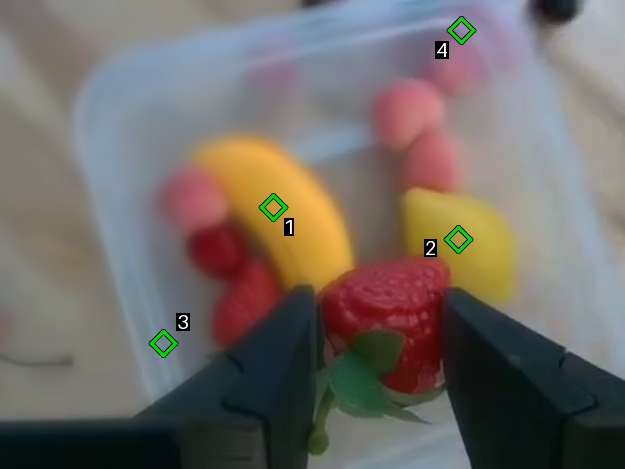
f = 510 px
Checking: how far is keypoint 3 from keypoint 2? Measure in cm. 13.6cm
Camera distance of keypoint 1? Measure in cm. 20.9cm
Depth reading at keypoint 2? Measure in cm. 21.7cm
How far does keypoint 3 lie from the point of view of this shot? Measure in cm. 23.1cm
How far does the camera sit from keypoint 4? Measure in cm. 24.2cm
